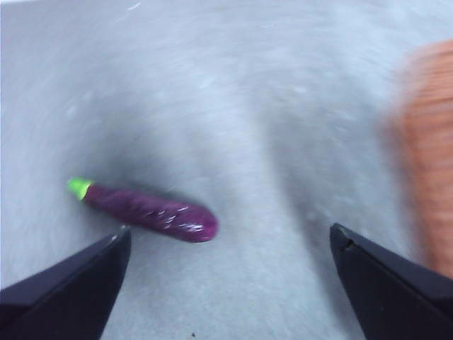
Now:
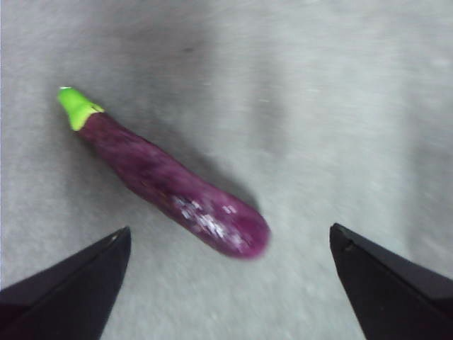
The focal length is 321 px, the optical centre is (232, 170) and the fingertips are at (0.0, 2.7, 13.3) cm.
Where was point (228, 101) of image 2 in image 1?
[170, 157]
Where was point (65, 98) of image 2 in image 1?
[71, 185]
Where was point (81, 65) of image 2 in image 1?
[77, 167]
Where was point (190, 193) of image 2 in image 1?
[156, 208]
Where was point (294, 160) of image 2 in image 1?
[223, 176]
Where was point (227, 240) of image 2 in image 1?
[187, 227]
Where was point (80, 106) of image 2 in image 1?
[80, 186]
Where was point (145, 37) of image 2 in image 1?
[109, 140]
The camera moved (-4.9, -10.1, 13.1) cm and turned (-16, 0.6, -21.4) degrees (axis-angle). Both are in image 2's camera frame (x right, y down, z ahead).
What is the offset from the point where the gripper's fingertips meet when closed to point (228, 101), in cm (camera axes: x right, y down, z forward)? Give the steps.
Match in image 1: (170, 157)
Lens distortion: small
With the camera's turn undone = (170, 157) rotated by (16, -0.6, 21.4) degrees = (190, 41)
Disparity in y = 41 - 101 = -60 px
Pixels from centre = 41 - 170 = -129 px
Depth = (focal length * move down - pixels from centre * move ahead) / disparity = (321 * (-10.1) - (-129) * 13.1) / (-60) = (-3242.1 - (-1689.9)) / (-60) = -1552.2 / (-60) = 25.9 cm
Right of the camera = (x - centre x) * depth / focal length = (228 - 232) * 25.9 / 321 = -0.3 cm
Down from the camera = (y - centre y) * depth / focal length = (101 - 170) * 25.9 / 321 = -5.6 cm
From the fingertips = (right, down, depth) - fingertips = (-0.3, -5.6, 25.9) - (0.0, 2.7, 13.3) = (-0.3, -8.3, 12.6) cm
If I closed now, would that point be between the fingertips? no
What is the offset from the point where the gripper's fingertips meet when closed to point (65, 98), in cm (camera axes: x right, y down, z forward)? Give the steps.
Match in image 1: (71, 185)
Lens distortion: small
With the camera's turn undone = (71, 185) rotated by (16, -0.6, 21.4) degrees = (81, 31)
Disparity in y = 31 - 98 = -67 px
Pixels from centre = 31 - 170 = -139 px
Depth = (focal length * move down - pixels from centre * move ahead) / disparity = (321 * (-10.1) - (-139) * 13.1) / (-67) = (-3242.1 - (-1820.9)) / (-67) = -1421.2 / (-67) = 21.2 cm
Right of the camera = (x - centre x) * depth / focal length = (65 - 232) * 21.2 / 321 = -11.0 cm
Down from the camera = (y - centre y) * depth / focal length = (98 - 170) * 21.2 / 321 = -4.8 cm
From the fingertips = (right, down, depth) - fingertips = (-11.0, -4.8, 21.2) - (0.0, 2.7, 13.3) = (-11.0, -7.5, 7.9) cm
If I closed now, would that point be between the fingertips? no
